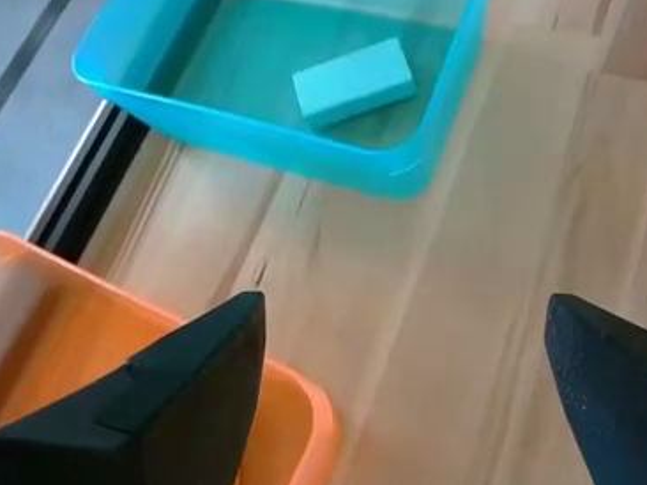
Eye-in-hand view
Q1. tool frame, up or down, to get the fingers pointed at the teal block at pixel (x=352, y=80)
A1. Move the gripper up.

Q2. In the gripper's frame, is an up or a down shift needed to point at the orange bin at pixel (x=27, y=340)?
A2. Shift down.

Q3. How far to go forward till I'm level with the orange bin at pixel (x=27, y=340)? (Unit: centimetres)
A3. About 16.4 cm, forward only.

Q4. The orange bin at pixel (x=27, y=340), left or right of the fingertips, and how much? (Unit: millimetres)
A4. Looks like 189 mm to the left.

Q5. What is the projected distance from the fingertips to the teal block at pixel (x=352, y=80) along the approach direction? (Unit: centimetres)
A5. 21.3 cm in the pointing direction.

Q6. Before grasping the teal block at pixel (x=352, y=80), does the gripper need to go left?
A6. yes

